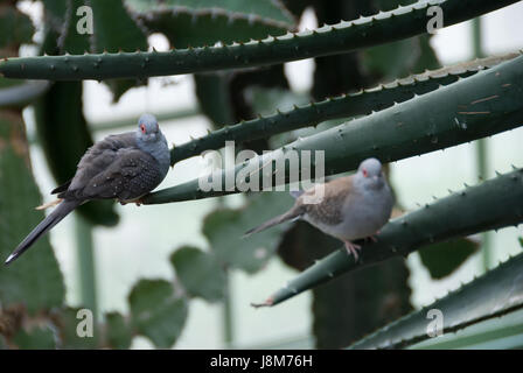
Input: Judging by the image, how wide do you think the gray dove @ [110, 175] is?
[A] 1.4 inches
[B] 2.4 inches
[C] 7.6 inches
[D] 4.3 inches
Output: [B] 2.4 inches
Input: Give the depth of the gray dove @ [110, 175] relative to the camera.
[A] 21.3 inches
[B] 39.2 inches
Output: [B] 39.2 inches
